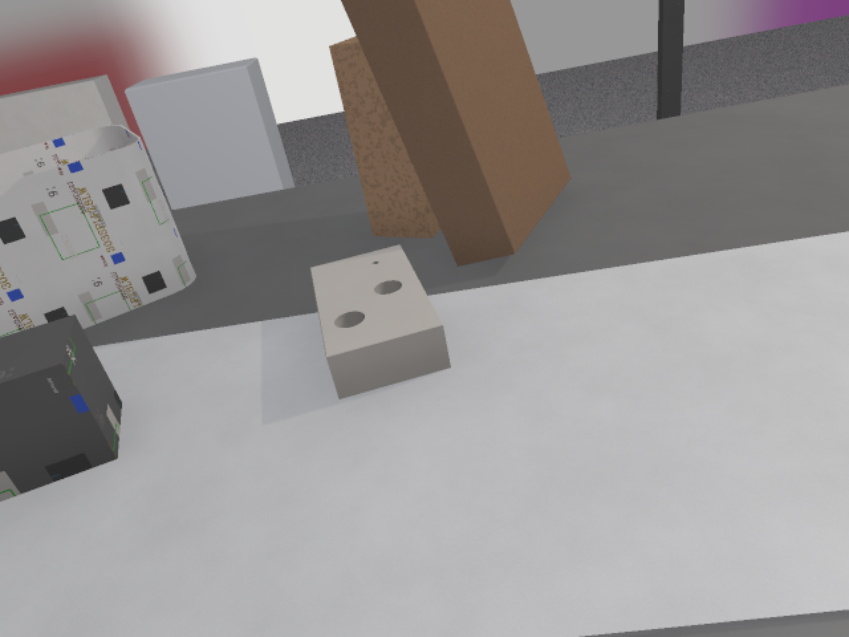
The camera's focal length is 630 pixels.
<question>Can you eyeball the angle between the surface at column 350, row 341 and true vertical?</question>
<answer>89 deg</answer>
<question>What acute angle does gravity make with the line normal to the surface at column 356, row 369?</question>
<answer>90 deg</answer>
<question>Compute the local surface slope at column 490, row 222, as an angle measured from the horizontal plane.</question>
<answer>90 deg</answer>
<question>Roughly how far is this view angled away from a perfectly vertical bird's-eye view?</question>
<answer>60 deg</answer>
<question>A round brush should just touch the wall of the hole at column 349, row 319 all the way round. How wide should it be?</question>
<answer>0.7 inches</answer>
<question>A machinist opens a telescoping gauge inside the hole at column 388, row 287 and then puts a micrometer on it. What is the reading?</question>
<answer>0.7 inches</answer>
